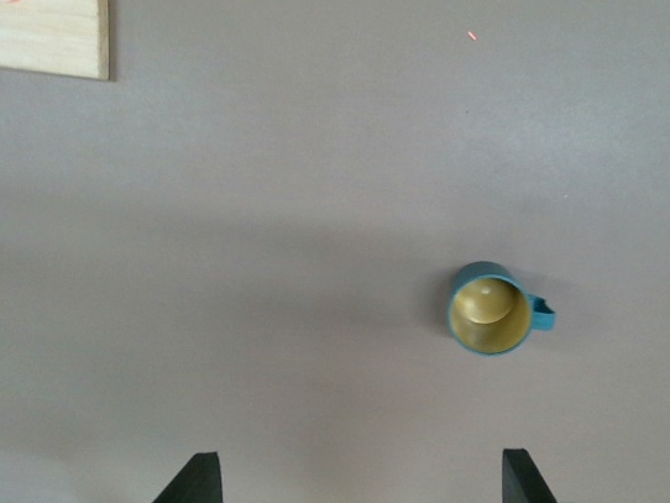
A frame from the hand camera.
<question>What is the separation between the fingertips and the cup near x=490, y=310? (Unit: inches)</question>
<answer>15.8</answer>
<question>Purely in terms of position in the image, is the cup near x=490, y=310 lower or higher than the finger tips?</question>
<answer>higher</answer>
